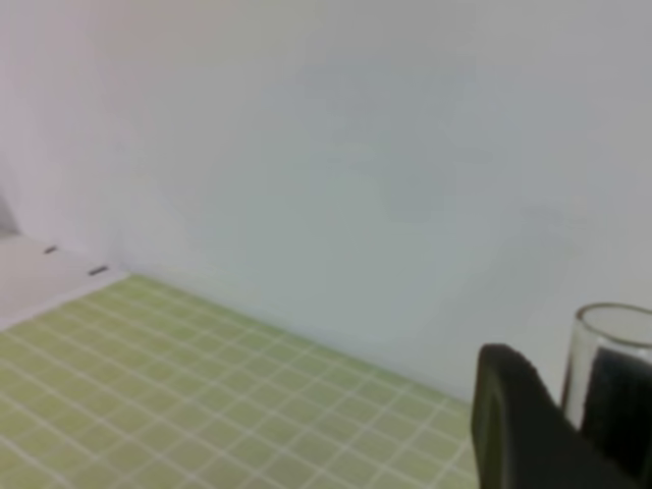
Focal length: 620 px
What's nearer the camera in this picture, the point at 205,354 or the point at 377,105? the point at 377,105
Which one's further back, the point at 18,89 or the point at 296,224? the point at 18,89
Guess how far the point at 199,39 is from the lens. In cm, please. No need to be exact. 76 centimetres
How much distance separates the camera from the point at 275,218? In cm, please. No need to be exact. 78 centimetres
the camera and the point at 43,46 less than 57 centimetres apart? True or false? false
